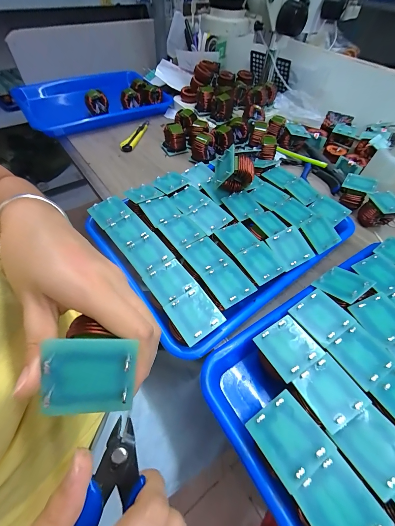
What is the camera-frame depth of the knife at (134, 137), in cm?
52.5
